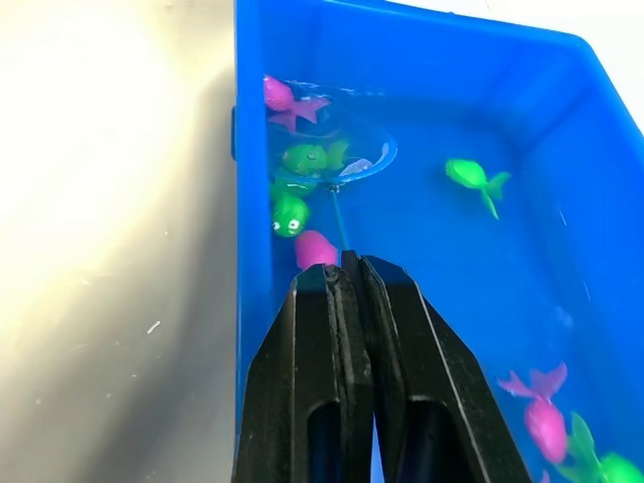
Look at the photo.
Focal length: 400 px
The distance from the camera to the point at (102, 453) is 5.4 inches.
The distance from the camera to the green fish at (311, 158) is 7.7 inches.
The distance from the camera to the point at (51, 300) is 6.2 inches.
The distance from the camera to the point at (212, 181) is 7.7 inches.
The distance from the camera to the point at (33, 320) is 6.0 inches.
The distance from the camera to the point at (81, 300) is 6.3 inches.
